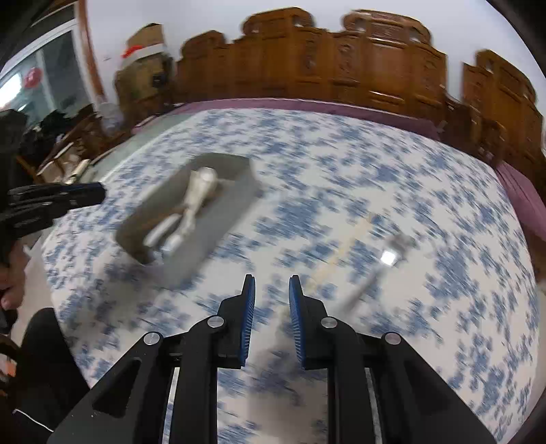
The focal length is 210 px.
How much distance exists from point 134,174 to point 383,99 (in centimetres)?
119.7

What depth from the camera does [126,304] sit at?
21.3cm

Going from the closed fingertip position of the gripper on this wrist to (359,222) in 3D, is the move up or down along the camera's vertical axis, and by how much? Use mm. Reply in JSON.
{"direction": "up", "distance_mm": 47}

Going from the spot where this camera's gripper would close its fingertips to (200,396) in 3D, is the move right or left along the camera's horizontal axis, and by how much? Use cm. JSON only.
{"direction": "left", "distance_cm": 2.2}

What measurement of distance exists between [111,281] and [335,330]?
31.4cm

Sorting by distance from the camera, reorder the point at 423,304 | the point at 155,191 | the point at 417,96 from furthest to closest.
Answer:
the point at 417,96
the point at 155,191
the point at 423,304

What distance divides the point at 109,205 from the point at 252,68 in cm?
132.1

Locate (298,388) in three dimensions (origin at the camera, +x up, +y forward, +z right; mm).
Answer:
(-138, 145, 23)

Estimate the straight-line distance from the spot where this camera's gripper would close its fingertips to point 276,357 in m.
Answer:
0.088

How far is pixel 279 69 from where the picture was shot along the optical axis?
3.465ft

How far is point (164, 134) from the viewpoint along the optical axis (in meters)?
0.629

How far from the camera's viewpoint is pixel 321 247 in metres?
0.244

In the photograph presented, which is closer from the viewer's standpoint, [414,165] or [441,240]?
[441,240]

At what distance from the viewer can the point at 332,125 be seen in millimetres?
487

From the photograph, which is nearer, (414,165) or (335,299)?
(335,299)

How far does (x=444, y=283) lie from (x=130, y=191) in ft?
1.934

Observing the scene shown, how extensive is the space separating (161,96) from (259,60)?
976mm

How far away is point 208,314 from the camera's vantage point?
202 millimetres

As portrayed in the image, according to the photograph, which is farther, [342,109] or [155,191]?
[342,109]

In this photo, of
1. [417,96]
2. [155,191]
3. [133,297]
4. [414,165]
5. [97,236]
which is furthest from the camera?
[417,96]

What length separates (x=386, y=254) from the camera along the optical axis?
0.734 ft

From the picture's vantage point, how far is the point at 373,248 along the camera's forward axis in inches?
9.14

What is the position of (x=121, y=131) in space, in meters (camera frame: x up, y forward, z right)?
(0.876, 1.358, -1.330)

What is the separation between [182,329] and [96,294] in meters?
0.174

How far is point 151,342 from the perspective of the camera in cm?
6.2

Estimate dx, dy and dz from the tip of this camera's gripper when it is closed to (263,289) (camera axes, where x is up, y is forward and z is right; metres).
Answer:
(-0.025, 0.087, -0.009)

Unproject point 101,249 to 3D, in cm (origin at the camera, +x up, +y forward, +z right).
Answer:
(-3.4, 28.4, -30.5)
